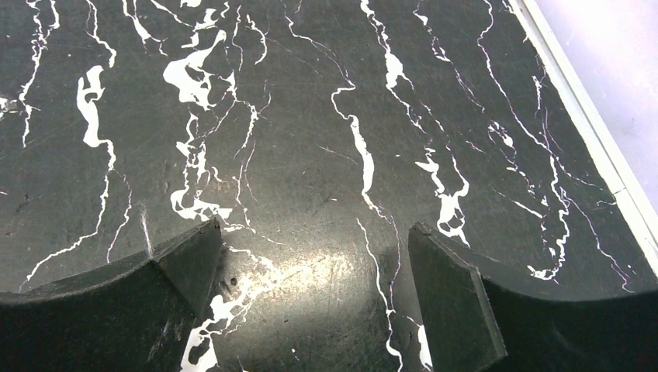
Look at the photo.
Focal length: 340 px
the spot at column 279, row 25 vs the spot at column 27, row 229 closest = the spot at column 27, row 229
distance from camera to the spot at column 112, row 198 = 17 cm
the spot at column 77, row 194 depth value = 16 cm
